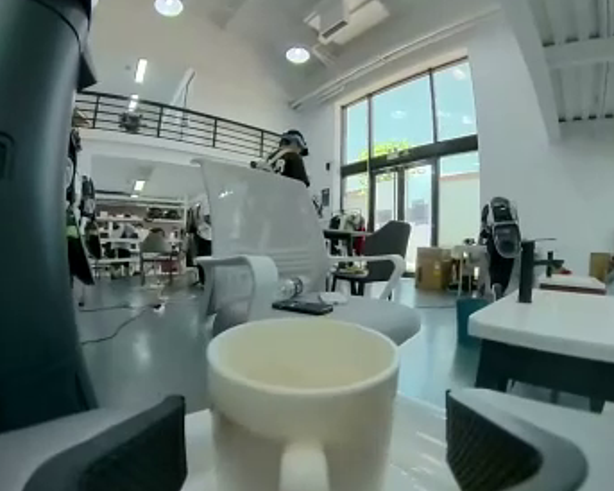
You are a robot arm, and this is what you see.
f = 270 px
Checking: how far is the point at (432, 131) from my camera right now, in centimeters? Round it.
461cm
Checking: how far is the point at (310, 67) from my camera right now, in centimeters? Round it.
596cm
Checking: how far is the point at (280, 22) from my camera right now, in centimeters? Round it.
459cm
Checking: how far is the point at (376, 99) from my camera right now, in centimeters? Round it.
546cm
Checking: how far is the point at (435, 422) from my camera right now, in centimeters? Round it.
15cm
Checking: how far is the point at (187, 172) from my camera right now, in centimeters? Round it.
528cm
